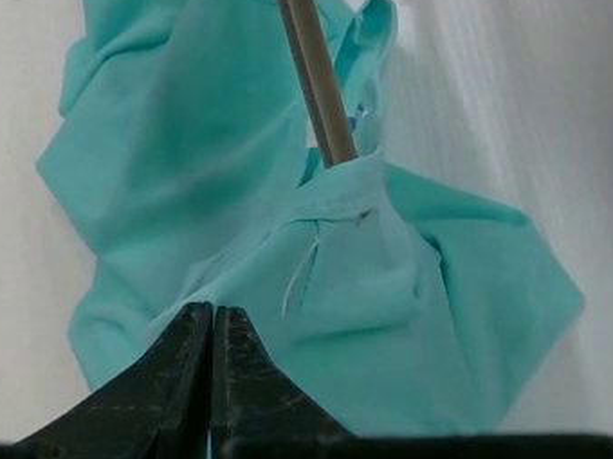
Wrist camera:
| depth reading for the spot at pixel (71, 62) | 15.5 inches |
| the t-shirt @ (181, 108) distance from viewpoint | 13.5 inches |
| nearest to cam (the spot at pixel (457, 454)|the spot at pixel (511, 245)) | The spot at pixel (457, 454) |
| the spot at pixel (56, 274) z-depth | 16.1 inches |
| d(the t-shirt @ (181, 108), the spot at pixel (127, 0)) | 3.4 inches |
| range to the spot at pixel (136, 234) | 13.6 inches |
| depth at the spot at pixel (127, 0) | 15.1 inches |
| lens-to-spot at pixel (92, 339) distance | 14.7 inches |
